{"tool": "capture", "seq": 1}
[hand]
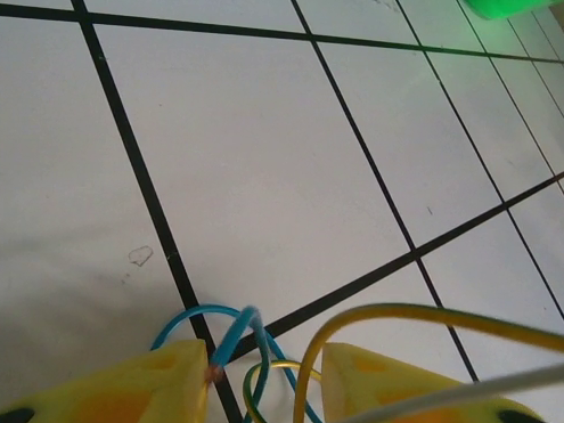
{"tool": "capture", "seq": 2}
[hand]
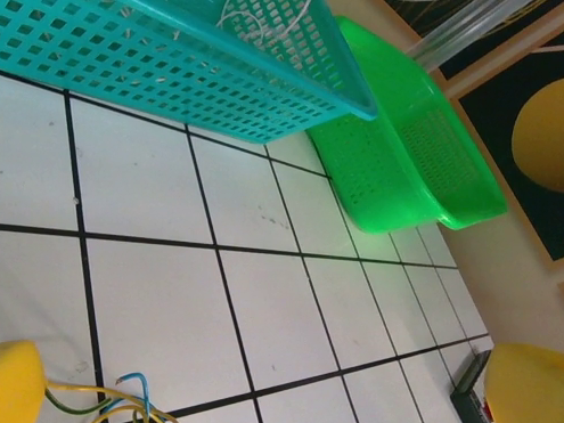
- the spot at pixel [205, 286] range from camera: 29 centimetres
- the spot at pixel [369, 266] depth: 48 centimetres
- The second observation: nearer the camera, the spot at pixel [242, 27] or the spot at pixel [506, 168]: the spot at pixel [242, 27]
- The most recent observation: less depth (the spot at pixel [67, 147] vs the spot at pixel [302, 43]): the spot at pixel [67, 147]
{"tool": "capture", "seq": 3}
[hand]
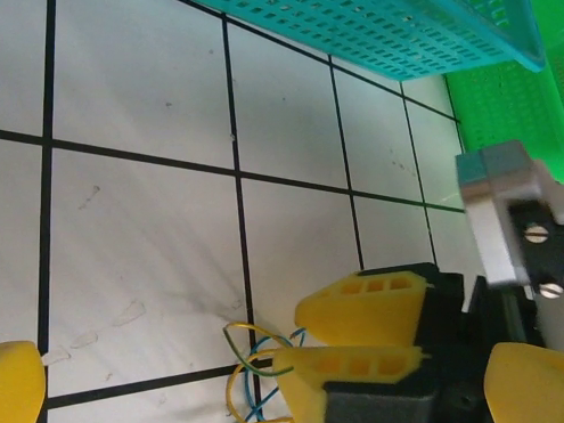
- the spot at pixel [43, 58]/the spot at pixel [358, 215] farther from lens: the spot at pixel [358, 215]
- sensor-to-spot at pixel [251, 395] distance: 22 centimetres
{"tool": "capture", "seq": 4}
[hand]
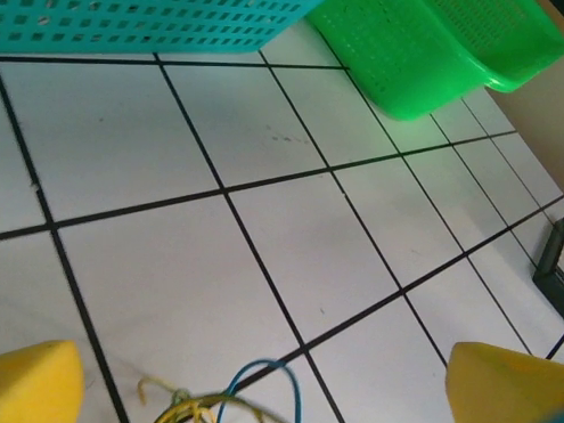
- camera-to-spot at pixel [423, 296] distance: 32 centimetres
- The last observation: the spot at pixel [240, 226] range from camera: 26 centimetres
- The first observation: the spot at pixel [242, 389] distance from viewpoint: 11 centimetres
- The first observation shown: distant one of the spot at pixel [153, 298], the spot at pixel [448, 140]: the spot at pixel [448, 140]
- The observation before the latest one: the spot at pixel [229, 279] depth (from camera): 23 centimetres
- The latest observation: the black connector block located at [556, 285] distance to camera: 41 centimetres
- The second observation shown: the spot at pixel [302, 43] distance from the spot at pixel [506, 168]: 46 centimetres
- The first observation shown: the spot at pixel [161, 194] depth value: 12 centimetres
